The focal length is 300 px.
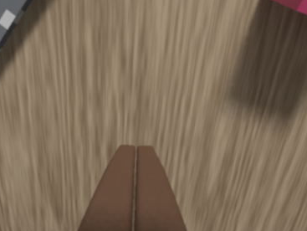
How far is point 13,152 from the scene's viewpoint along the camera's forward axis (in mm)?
141

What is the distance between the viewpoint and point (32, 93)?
12.5 centimetres

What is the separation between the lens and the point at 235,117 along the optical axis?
0.13 meters

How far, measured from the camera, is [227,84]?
123 mm

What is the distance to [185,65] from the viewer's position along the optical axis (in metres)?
0.12
